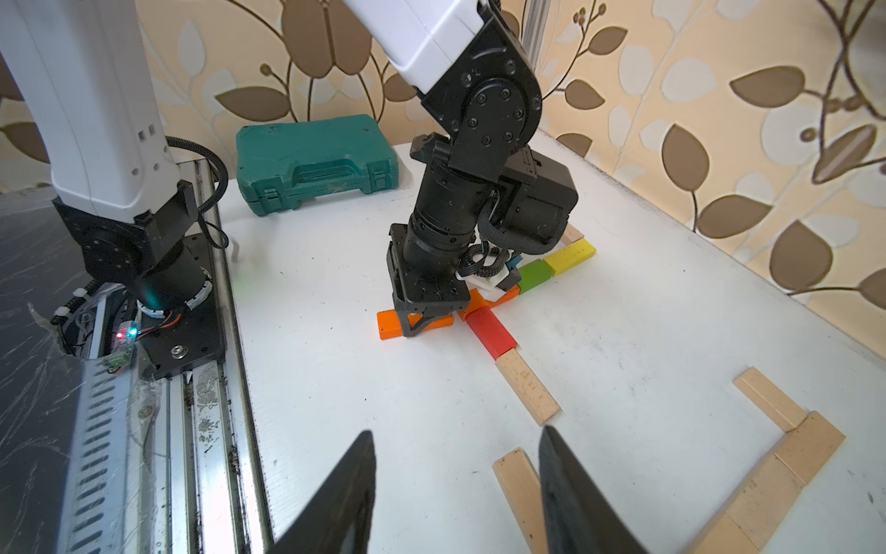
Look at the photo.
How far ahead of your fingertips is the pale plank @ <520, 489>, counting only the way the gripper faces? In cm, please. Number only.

10.2

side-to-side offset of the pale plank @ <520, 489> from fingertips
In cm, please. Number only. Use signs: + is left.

-6.1

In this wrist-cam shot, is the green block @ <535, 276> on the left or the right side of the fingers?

right

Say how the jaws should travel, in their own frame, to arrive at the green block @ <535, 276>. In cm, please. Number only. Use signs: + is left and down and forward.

[-11.9, 11.4, 33.0]

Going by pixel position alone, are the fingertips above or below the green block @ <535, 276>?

below

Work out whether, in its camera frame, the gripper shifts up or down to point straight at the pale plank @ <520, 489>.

down

